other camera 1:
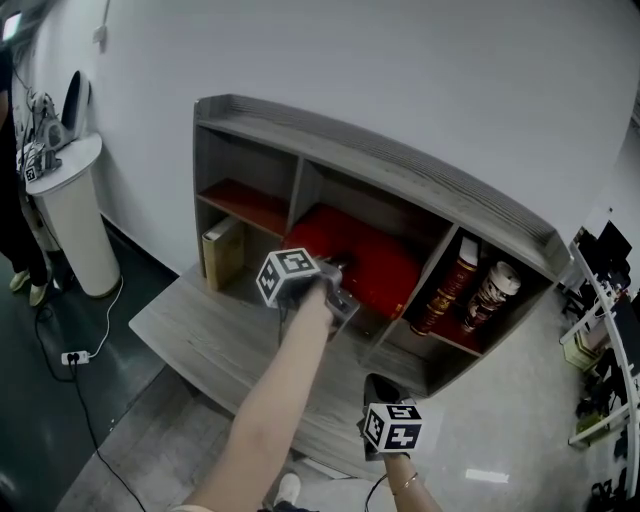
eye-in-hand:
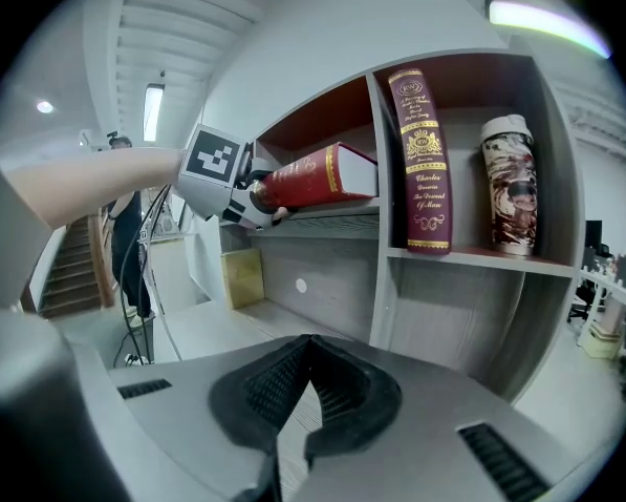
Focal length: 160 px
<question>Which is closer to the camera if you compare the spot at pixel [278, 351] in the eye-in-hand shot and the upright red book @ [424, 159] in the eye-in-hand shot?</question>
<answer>the spot at pixel [278, 351] in the eye-in-hand shot</answer>
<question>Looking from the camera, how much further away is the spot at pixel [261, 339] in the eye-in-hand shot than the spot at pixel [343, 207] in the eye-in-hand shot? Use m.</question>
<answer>0.184 m</answer>
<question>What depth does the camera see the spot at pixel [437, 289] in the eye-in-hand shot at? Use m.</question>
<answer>0.259 m</answer>
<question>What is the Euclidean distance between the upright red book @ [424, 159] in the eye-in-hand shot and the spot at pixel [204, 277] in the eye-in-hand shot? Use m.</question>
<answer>1.747 m</answer>
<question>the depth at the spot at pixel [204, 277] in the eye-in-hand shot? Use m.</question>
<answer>1.374 m</answer>
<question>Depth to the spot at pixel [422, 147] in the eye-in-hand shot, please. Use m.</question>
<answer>0.125 m</answer>
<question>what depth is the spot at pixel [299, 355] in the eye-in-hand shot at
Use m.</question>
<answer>0.089 m</answer>
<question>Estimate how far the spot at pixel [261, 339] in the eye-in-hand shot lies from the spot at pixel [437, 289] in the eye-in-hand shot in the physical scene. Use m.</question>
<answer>0.453 m</answer>
